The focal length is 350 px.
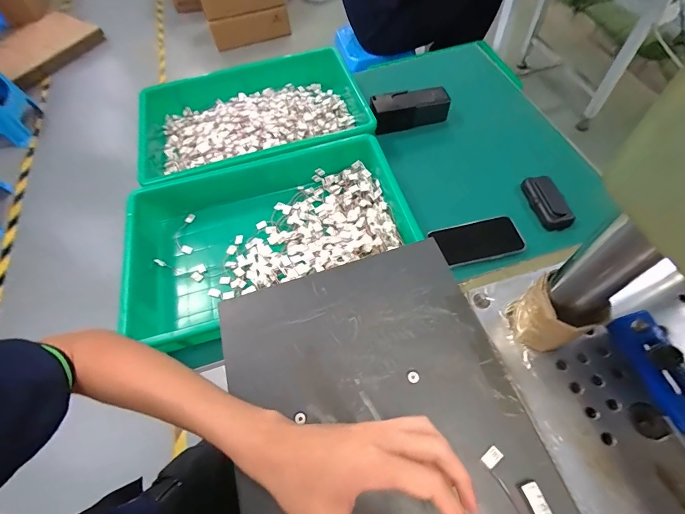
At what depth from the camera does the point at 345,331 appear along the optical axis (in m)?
0.428

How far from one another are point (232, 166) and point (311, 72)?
34.6cm

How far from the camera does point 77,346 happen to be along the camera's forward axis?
0.360 m

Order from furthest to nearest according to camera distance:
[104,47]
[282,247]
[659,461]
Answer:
[104,47], [282,247], [659,461]

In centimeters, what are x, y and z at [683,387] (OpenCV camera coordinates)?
(32.6, 12.5, 33.9)

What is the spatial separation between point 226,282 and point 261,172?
0.204 meters

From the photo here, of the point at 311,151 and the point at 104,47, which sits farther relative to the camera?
the point at 104,47

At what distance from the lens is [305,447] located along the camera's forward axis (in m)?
0.271

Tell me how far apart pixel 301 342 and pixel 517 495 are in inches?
10.27

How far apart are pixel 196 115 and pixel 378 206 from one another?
0.482 metres

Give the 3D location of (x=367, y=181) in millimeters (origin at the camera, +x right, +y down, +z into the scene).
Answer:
(45, -138, 644)

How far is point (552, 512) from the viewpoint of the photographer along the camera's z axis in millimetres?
315

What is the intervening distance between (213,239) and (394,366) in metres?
0.398

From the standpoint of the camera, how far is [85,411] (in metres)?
0.660

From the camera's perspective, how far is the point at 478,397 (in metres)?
0.373

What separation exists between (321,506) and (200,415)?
0.431 feet

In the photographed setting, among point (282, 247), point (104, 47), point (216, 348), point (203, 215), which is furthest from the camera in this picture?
point (104, 47)

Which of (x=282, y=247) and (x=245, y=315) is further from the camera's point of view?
(x=282, y=247)

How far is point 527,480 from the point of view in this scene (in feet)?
1.085

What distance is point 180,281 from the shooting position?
59.4 cm

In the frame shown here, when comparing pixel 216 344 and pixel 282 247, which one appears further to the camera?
pixel 282 247

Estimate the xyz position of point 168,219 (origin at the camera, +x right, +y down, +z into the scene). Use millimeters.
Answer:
(-321, -68, 653)

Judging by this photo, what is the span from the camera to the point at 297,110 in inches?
29.97
